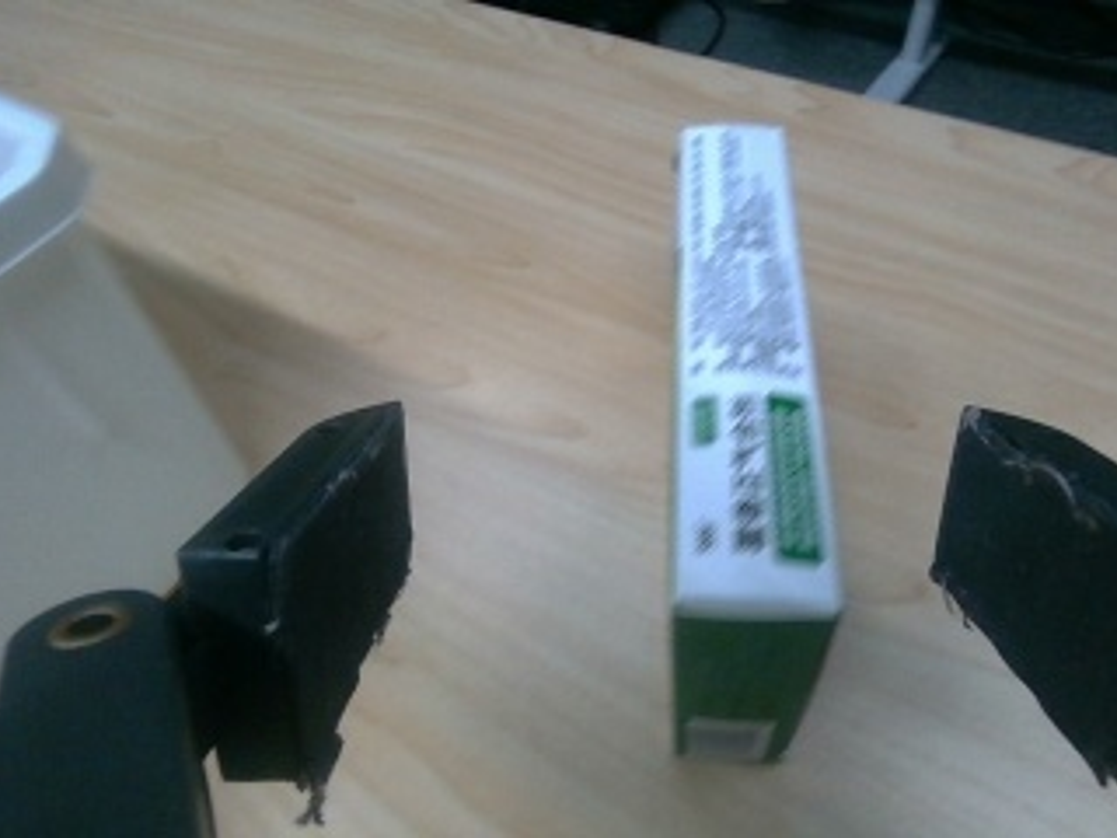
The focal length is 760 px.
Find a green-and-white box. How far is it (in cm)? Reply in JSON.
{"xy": [748, 455], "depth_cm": 13.8}
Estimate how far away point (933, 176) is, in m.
0.340
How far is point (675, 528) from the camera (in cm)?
13.4
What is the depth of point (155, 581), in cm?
21.8
